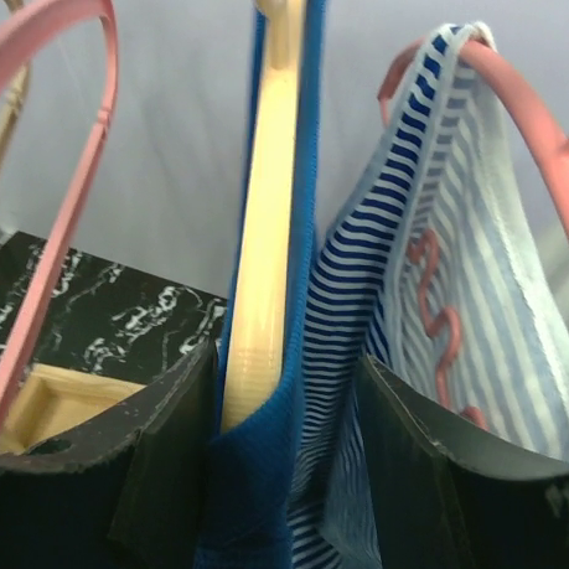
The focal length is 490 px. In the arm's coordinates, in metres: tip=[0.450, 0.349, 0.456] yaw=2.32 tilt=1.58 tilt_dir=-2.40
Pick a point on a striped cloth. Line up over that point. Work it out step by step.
Striped cloth: pixel (439, 172)
Going straight down, the gripper lands at: (285, 366)
Offset right in the picture ≈ 0.063 m
Offset up in the picture ≈ 0.089 m
Picture right, in the arm's axes = (cos(yaw), sin(yaw)) = (cos(2.32), sin(2.32)) = (-0.681, 0.732)
Picture up, in the arm's axes = (-sin(yaw), cos(yaw)) = (-0.732, -0.681)
Move = offset right · picture right + offset up · picture up = 0.063 · (-0.681, 0.732) + 0.089 · (-0.732, -0.681) = (-0.108, -0.014) m
New position = tip + move = (0.450, 0.349) + (-0.108, -0.014) = (0.342, 0.335) m
Distance to move = √((-0.108)² + (-0.014)²) = 0.109 m
Already lined up (within 0.02 m)? 0.109 ≥ 0.02, so no
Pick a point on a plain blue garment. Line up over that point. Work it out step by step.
Plain blue garment: pixel (243, 557)
Going straight down, the gripper lands at: (285, 366)
Offset right in the picture ≈ -0.009 m
Offset up in the picture ≈ -0.051 m
Picture right, in the arm's axes = (cos(yaw), sin(yaw)) = (cos(2.32), sin(2.32)) = (-0.681, 0.732)
Picture up, in the arm's axes = (-sin(yaw), cos(yaw)) = (-0.732, -0.681)
Move = offset right · picture right + offset up · picture up = -0.009 · (-0.681, 0.732) + (-0.051) · (-0.732, -0.681) = (0.043, 0.028) m
New position = tip + move = (0.450, 0.349) + (0.043, 0.028) = (0.493, 0.377) m
Distance to move = √(0.043² + 0.028²) = 0.051 m
Already lined up (within 0.02 m)? 0.051 ≥ 0.02, so no
